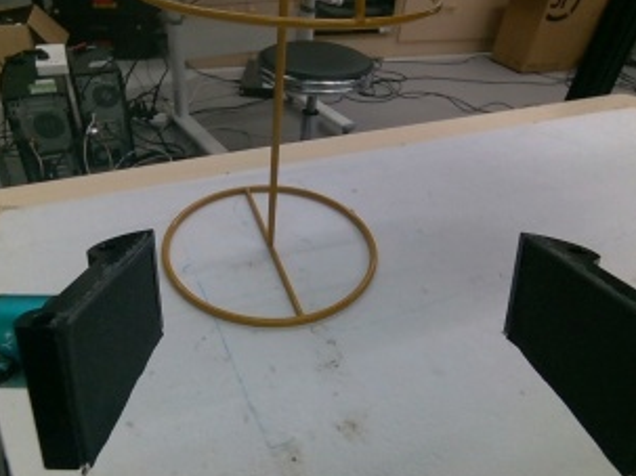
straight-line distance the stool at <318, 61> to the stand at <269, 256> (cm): 99.5
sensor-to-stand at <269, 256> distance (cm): 34.1
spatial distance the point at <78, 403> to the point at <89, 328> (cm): 1.1
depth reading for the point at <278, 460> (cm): 22.4
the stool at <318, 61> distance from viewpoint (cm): 121.0
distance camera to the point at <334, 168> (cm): 45.2
